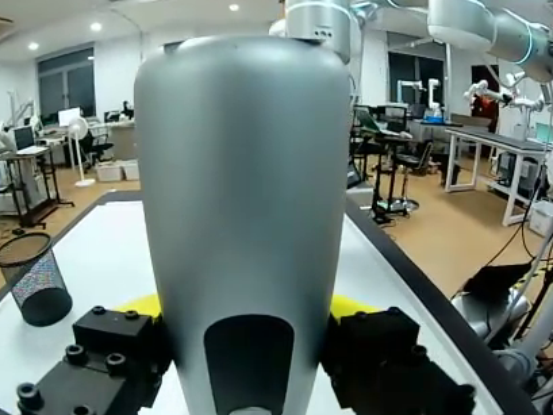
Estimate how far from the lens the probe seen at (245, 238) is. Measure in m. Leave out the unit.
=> 0.065
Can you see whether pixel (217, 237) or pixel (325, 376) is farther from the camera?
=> pixel (325, 376)
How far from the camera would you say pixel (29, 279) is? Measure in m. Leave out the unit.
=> 0.226
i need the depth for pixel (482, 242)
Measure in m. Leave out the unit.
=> 1.903
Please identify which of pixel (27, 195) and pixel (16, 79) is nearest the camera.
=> pixel (27, 195)
